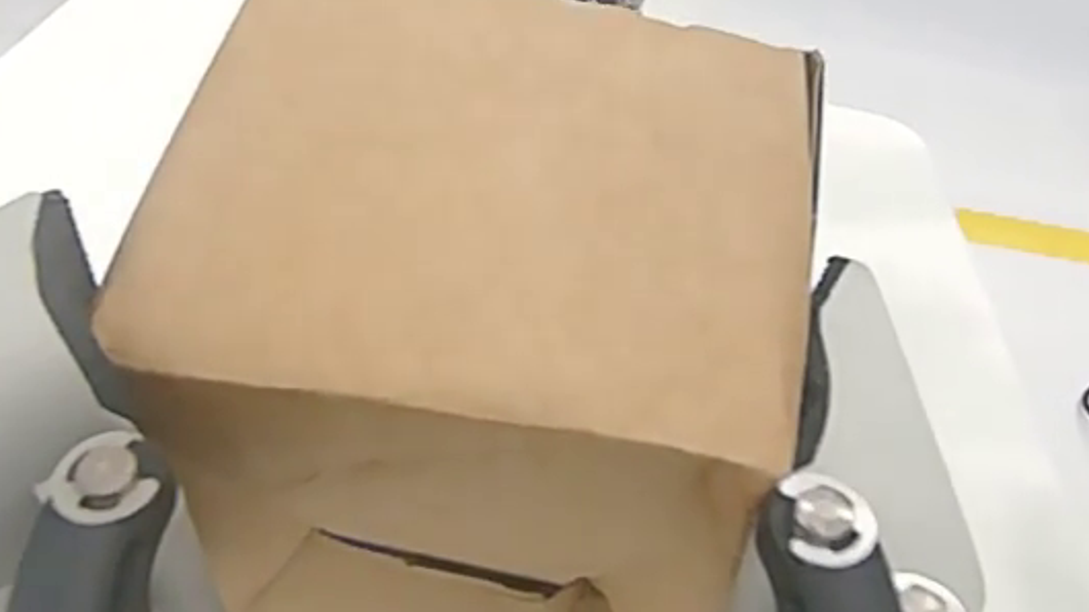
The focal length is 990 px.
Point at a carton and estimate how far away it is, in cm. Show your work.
Location: (471, 239)
Endpoints: (109, 267), (795, 420)
Size in the image = sqrt((795 - 109)^2 + (420 - 267)^2) = 703 px
Physical size: about 7.5 cm
Depth = focal length * physical size / size in the image = 990 * 7.5 / 703 = 10.6 cm
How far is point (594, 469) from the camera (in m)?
0.103
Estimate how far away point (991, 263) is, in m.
1.633
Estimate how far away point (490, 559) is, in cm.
11.6
